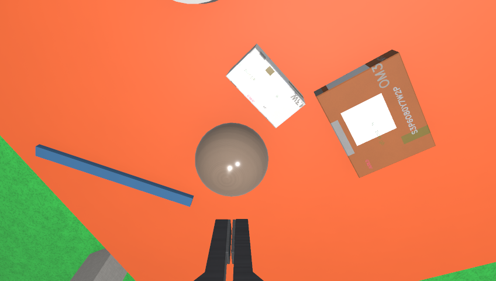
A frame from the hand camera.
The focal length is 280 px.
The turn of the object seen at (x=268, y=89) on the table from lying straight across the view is 46°.
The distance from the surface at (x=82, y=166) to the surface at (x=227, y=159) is 7.4 inches.
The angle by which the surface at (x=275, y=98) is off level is 0°.
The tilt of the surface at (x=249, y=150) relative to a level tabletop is 53°.
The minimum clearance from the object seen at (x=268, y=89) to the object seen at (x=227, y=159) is 0.6 inches.
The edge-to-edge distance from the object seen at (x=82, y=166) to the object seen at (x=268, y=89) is 5.2 inches.
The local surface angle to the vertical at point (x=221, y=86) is 90°.
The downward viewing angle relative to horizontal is 64°.
